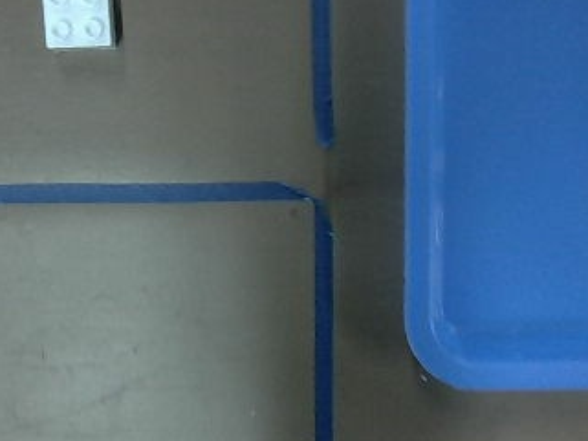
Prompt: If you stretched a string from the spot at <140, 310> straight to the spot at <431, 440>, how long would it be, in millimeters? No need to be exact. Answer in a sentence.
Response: distance from the spot at <140, 310> to the spot at <431, 440> is roughly 176 millimeters

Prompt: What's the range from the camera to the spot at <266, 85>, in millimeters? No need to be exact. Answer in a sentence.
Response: The distance from the camera to the spot at <266, 85> is 444 millimeters.

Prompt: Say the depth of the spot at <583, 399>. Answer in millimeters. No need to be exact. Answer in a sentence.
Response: In this image, the depth of the spot at <583, 399> is roughly 476 millimeters.

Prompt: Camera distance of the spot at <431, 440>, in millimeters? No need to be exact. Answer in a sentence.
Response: The distance from the camera to the spot at <431, 440> comes out to 473 millimeters.

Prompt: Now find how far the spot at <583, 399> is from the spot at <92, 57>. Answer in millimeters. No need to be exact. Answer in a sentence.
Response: The spot at <92, 57> and the spot at <583, 399> are 324 millimeters apart.

